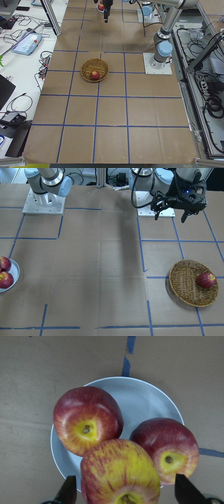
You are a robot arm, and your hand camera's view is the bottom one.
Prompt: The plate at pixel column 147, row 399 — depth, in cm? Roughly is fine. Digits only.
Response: 21

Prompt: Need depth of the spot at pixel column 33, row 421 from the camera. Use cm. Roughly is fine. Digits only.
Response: 23

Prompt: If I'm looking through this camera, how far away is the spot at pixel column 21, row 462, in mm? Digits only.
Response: 251

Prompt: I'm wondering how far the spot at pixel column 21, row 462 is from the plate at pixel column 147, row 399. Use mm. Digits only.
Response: 214

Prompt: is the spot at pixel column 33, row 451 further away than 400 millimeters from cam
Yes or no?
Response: no

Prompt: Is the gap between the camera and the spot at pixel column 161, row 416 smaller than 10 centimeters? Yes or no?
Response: no

